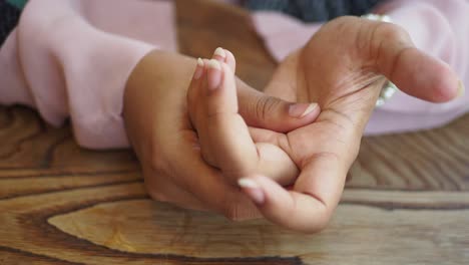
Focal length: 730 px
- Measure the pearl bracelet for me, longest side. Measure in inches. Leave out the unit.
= 2.4
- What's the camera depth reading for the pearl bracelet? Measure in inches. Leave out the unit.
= 19.1
